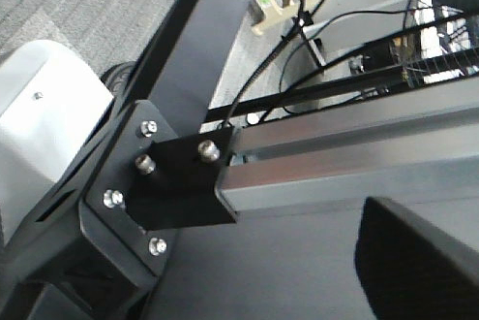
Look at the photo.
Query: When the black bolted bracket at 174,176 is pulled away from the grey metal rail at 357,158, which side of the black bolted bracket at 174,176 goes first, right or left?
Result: Left
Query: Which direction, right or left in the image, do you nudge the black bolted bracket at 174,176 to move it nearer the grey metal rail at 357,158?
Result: Right
